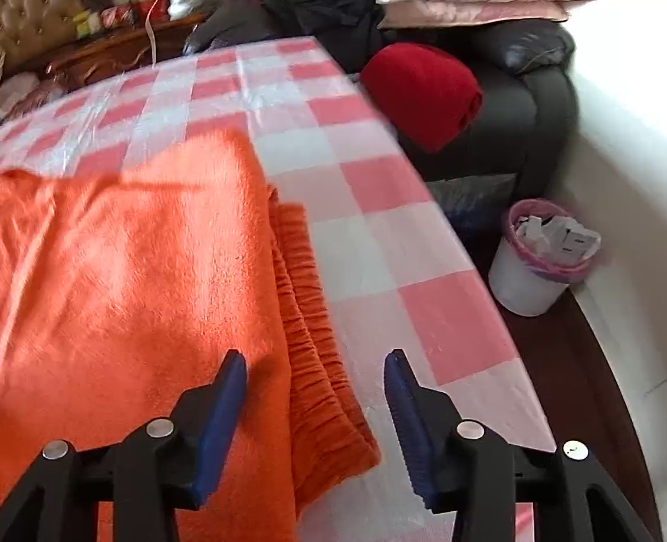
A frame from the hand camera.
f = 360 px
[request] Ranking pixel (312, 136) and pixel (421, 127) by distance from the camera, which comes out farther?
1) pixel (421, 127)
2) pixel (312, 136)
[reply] 1
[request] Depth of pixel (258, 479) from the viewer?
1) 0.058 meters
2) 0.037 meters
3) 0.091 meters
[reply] 3
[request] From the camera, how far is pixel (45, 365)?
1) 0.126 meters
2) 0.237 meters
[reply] 1
